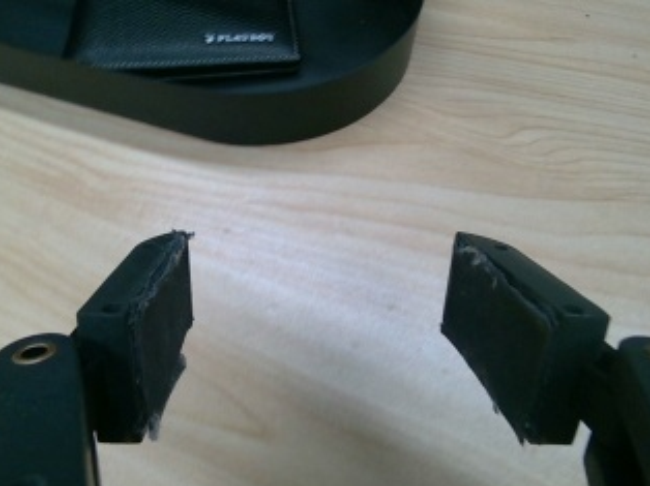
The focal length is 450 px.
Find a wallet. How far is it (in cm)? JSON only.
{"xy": [166, 38], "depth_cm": 21.2}
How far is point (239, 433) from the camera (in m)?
0.139
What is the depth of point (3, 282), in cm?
17.1
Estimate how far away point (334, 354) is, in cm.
15.0
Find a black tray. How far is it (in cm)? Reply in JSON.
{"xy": [257, 108], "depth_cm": 17.9}
